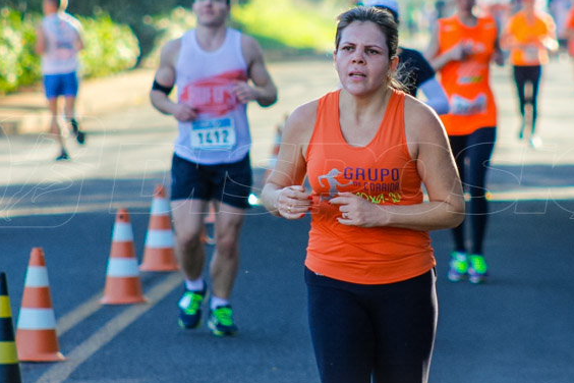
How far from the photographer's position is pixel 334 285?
9.05 m

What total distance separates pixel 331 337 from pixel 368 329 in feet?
0.46

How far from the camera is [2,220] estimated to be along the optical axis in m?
24.4

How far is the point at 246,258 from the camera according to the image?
2081 centimetres

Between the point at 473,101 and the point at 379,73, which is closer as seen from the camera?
the point at 379,73

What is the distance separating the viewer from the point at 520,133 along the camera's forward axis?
39.2m

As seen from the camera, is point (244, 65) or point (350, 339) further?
point (244, 65)

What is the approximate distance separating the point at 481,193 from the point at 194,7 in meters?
3.60

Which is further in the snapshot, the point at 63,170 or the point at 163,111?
the point at 63,170

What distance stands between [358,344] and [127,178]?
21.9m

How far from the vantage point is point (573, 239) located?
2319 centimetres

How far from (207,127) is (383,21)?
258 inches

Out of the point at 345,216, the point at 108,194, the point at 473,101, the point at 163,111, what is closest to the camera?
the point at 345,216

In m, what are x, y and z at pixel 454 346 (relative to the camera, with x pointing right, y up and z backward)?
(0.89, -0.82, -15.55)

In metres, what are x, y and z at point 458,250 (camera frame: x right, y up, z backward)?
(1.12, -0.38, -19.13)

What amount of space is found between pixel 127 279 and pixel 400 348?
8590mm

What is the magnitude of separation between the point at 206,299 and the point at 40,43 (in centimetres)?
1520

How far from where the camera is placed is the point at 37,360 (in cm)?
1458

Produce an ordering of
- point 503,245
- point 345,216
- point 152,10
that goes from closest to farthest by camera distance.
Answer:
point 345,216
point 503,245
point 152,10

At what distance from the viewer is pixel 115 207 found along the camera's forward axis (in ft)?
85.9

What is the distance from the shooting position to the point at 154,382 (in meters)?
13.8

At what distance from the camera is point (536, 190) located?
94.2ft

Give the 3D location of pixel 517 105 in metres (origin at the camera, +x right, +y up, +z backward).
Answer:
(4.14, 1.54, -52.51)
